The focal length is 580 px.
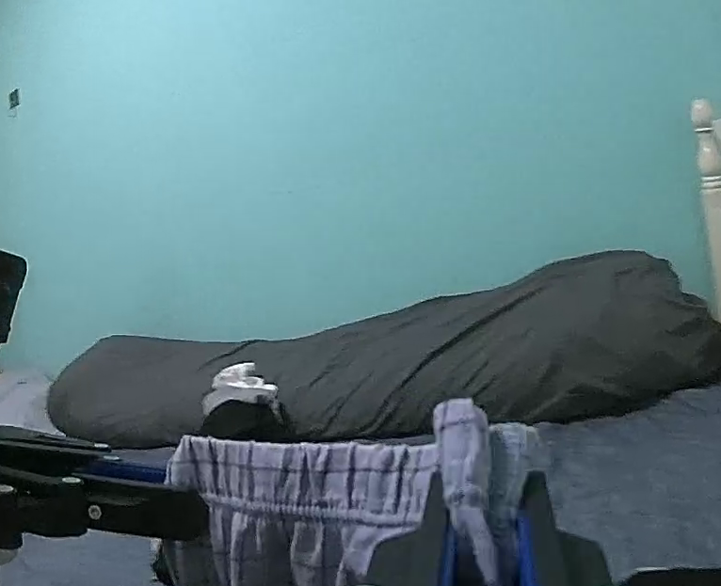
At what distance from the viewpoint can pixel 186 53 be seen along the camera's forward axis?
60.34 inches

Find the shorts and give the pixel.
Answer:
[299, 498]

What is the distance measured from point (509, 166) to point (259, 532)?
1229mm

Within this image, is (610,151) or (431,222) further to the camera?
(431,222)

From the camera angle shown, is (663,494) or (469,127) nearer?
(663,494)

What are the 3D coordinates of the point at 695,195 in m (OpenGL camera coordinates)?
(0.746, 0.239, -1.136)

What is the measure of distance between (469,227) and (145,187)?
3.261 ft

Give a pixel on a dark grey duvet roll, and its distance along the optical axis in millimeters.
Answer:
[441,346], 1178 millimeters

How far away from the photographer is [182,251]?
165.7cm

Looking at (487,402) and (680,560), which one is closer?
(680,560)

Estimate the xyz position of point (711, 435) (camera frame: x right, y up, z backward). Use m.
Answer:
(0.569, -0.231, -0.797)

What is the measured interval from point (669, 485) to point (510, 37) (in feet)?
3.353

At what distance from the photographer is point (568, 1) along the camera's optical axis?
114.7 centimetres

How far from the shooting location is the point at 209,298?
5.415 ft

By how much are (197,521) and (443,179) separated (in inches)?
49.06

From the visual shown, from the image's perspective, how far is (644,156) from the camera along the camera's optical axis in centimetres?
116.2

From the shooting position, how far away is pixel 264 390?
127.2 centimetres

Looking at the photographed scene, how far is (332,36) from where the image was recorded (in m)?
1.370

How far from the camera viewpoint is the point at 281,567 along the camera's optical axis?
167 millimetres
